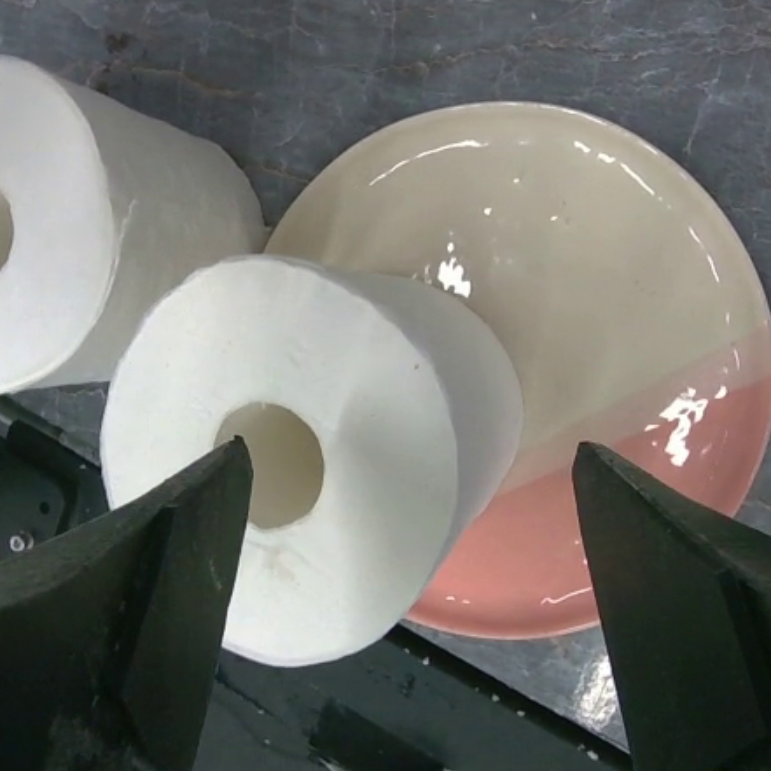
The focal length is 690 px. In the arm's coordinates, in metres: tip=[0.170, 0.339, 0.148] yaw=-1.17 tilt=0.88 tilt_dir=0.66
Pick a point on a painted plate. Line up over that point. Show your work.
Painted plate: at (604, 266)
Where the gripper would land: (439, 443)
Error right in the image: about 0.036 m
Error up in the image: about 0.054 m
Image right, in the arm's axes = (cos(yaw), sin(yaw)) = (cos(-1.17), sin(-1.17)) = (0.390, -0.921)
Image up, in the arm's axes = (-sin(yaw), cos(yaw)) = (0.921, 0.390)
Move = error right * image right + error up * image up = 0.036 * (0.390, -0.921) + 0.054 * (0.921, 0.390) = (0.064, -0.012) m
Target = tip + move = (0.170, 0.339) + (0.064, -0.012) = (0.234, 0.327) m
Distance to move = sqrt(0.064^2 + (-0.012)^2) = 0.065 m
Lined up already (within 0.02 m)? 0.065 >= 0.02, so no
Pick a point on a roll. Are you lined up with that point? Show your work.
Roll: at (371, 395)
Where the gripper would land: (439, 443)
Error right in the image: about -0.018 m
Error up in the image: about 0.012 m
Image right, in the arm's axes = (cos(yaw), sin(yaw)) = (cos(-1.17), sin(-1.17)) = (0.390, -0.921)
Image up, in the arm's axes = (-sin(yaw), cos(yaw)) = (0.921, 0.390)
Move = error right * image right + error up * image up = -0.018 * (0.390, -0.921) + 0.012 * (0.921, 0.390) = (0.004, 0.021) m
Target = tip + move = (0.170, 0.339) + (0.004, 0.021) = (0.174, 0.360) m
Distance to move = sqrt(0.004^2 + 0.021^2) = 0.021 m
Lined up (within 0.02 m)? 0.021 >= 0.02, so no
